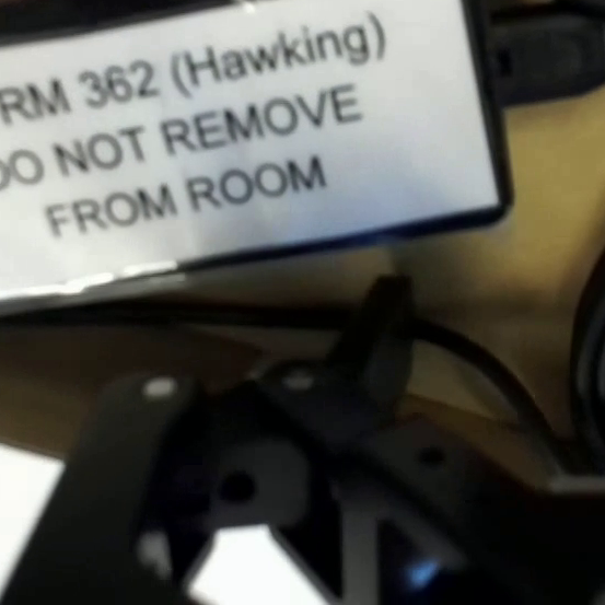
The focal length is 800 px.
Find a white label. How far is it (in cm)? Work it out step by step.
Position in the image: (55, 165)
Edges: (123, 27), (169, 268)
Span in pixels = √((169 − 123)² + (268 − 27)²) = 245 px
True span ≈ 3.9 cm
Depth = focal length × true span ÷ span in pixels = 800 × 3.9 ÷ 245 = 12.7 cm
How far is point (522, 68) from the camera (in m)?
0.134
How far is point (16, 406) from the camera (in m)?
0.151
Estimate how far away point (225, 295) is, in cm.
16.6
